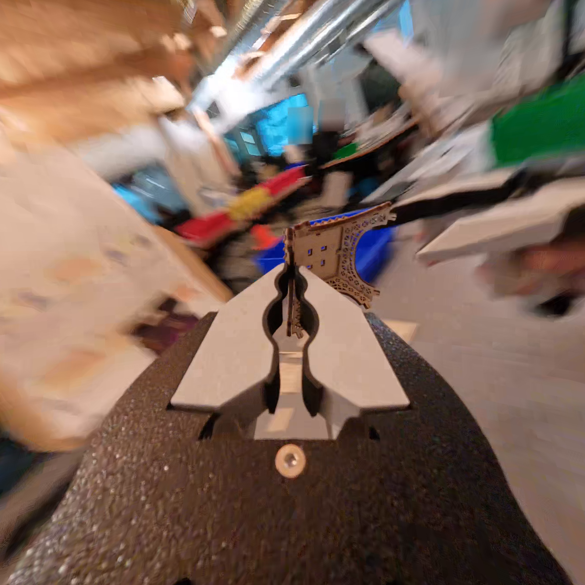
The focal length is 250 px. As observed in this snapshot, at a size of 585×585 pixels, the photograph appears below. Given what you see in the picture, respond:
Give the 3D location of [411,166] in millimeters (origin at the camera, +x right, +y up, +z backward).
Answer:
(570, 605, -1179)

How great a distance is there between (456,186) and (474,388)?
21.5 centimetres

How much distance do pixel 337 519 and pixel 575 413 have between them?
30.1cm

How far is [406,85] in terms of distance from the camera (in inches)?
32.34

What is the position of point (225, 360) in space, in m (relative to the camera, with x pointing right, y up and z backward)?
(-0.021, -0.021, -0.076)

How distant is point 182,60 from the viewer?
15.442ft

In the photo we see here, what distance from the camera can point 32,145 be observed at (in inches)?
180.20

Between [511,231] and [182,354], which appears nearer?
[182,354]

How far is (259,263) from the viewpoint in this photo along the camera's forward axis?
0.643m

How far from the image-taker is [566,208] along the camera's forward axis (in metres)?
0.114

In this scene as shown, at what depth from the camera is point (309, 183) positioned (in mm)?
4076

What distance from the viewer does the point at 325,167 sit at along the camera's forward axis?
3.248 meters

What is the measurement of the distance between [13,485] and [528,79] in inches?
289.94

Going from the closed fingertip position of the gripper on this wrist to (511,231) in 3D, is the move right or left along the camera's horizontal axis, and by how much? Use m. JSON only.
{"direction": "right", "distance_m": 0.107}

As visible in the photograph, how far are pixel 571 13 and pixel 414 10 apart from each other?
4.297 m

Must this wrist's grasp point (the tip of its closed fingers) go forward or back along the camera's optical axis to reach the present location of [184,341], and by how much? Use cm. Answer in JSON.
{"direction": "back", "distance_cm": 6.9}

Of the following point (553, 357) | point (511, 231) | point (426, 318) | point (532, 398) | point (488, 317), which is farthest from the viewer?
point (426, 318)

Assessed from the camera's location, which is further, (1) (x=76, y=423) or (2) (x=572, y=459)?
(1) (x=76, y=423)

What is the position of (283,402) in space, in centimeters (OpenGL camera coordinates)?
(-1.4, -16.2, -36.2)

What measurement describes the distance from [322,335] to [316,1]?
22.976 feet

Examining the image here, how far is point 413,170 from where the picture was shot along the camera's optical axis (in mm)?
1102

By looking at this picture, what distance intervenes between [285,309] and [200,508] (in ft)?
1.565

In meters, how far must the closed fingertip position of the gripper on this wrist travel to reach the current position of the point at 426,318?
0.305

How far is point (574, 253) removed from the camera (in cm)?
14.0

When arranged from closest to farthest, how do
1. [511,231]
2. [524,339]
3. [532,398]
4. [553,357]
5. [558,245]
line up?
[511,231] < [558,245] < [532,398] < [553,357] < [524,339]

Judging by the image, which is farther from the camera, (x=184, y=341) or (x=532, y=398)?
(x=532, y=398)

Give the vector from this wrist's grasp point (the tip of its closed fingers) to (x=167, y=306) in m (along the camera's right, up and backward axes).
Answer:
(-0.211, -0.038, -0.261)
